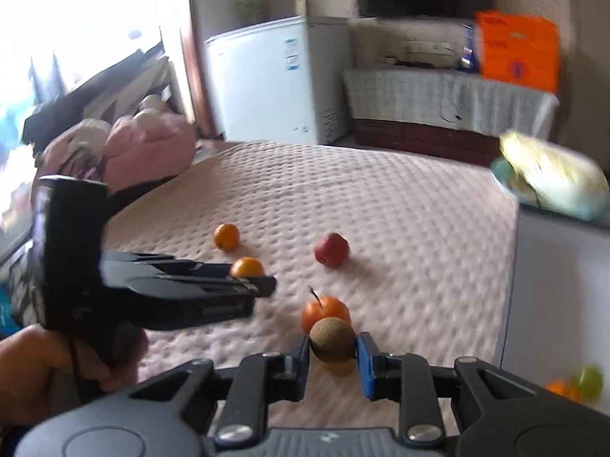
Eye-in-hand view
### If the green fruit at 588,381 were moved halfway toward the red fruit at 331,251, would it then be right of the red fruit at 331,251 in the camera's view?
yes

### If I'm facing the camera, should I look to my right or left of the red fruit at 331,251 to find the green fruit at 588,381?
left

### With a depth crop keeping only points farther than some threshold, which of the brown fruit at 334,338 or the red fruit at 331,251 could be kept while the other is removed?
the red fruit

